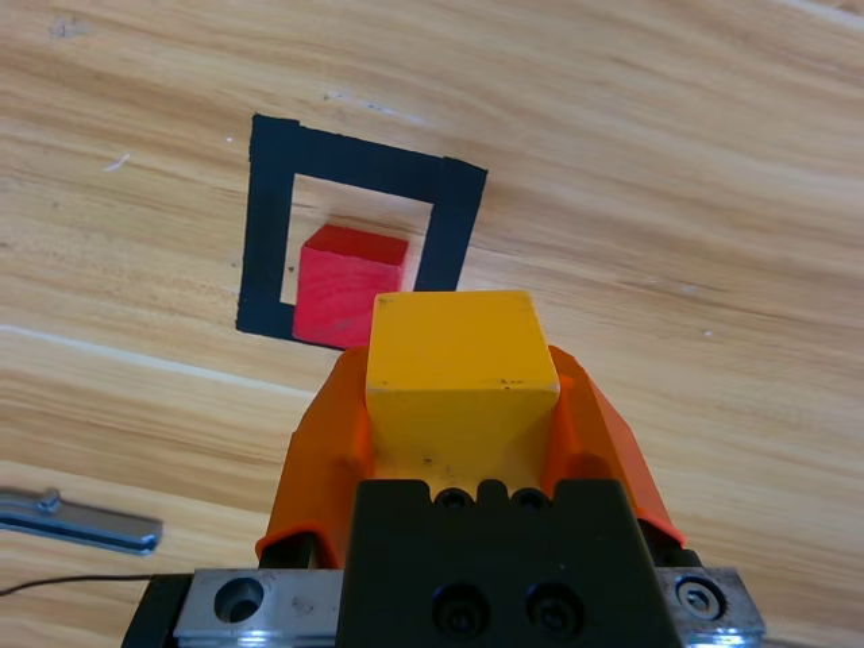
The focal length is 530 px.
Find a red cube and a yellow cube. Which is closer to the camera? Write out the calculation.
Red cube: at (348, 263), depth ~ 20.1 cm
Yellow cube: at (461, 377), depth ~ 11.9 cm
Compare the depths: 11.9 < 20.1
Answer: yellow cube
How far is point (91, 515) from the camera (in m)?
0.315
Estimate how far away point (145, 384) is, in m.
0.281
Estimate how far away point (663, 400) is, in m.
0.272
